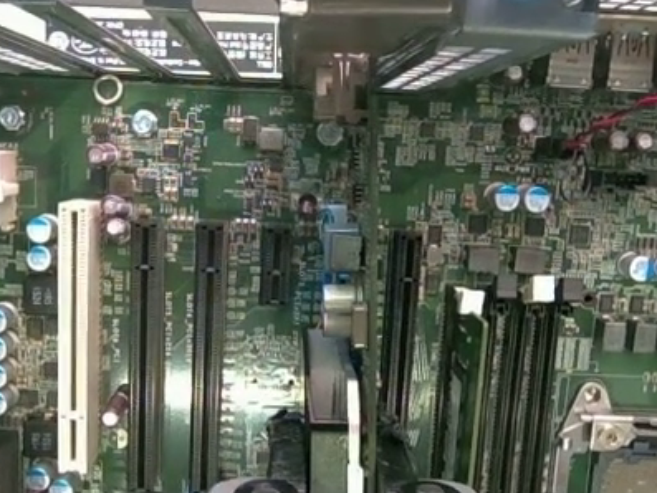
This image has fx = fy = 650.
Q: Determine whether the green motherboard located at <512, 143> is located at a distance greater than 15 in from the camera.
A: nope
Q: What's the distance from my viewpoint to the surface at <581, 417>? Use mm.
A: Approximately 223 mm.
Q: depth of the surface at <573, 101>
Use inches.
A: 8.1 in, roughly.
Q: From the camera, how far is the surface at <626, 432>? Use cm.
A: That's 22.4 cm.
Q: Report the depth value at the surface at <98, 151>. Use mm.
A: The depth is 199 mm.
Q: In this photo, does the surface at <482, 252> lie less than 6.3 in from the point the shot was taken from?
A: nope
